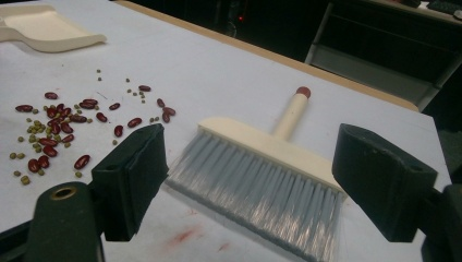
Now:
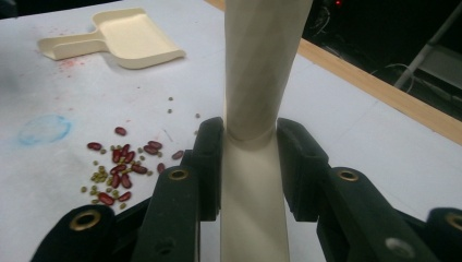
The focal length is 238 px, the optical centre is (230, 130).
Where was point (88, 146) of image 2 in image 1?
[17, 109]
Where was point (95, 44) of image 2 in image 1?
[3, 31]
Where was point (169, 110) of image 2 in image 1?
[99, 79]
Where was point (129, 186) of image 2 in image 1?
[70, 131]
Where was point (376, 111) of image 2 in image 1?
[274, 68]
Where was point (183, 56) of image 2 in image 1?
[103, 41]
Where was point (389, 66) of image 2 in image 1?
hidden
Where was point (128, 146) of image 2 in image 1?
[62, 105]
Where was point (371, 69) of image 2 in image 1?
hidden
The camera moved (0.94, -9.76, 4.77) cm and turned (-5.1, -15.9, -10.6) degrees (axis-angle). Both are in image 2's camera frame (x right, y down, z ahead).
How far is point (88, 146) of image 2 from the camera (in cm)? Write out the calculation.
Same point in image 1: (17, 109)
Lens distortion: small
Without the rotation = (17, 109) rotated by (5.1, 15.9, 10.6) degrees = (119, 65)
Shift in y = 65 − 146 = -81 px
Pixels from centre = 65 − 130 = -65 px
Depth = (focal length × move down − pixels from centre × move ahead) / shift = (238 × (-9.76) − (-65) × 4.77) / (-81) = (-2322.88 − (-310.05)) / (-81) = -2012.83 / (-81) = 24.8 cm
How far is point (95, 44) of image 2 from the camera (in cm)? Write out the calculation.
Same point in image 1: (3, 31)
Lens distortion: small
Without the rotation = (3, 31) rotated by (5.1, 15.9, 10.6) degrees = (117, -4)
Shift in y = -4 − 44 = -48 px
Pixels from centre = -4 − 130 = -134 px
Depth = (focal length × move down − pixels from centre × move ahead) / shift = (238 × (-9.76) − (-134) × 4.77) / (-48) = (-2322.88 − (-639.18)) / (-48) = -1683.7 / (-48) = 35.1 cm
